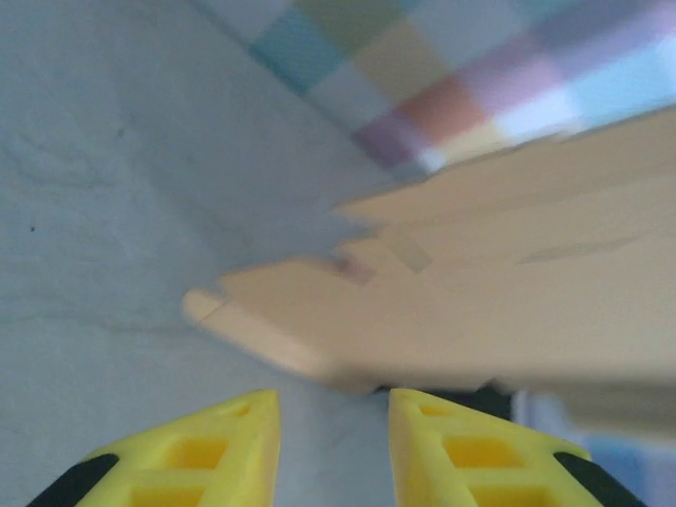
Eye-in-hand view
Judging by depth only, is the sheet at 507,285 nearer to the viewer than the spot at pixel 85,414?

Yep.

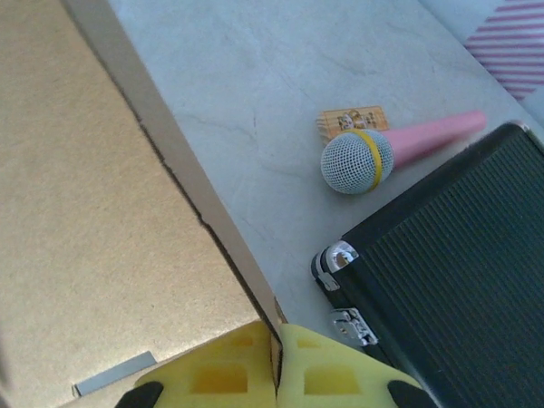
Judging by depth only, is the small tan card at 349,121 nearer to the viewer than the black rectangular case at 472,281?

Nope.

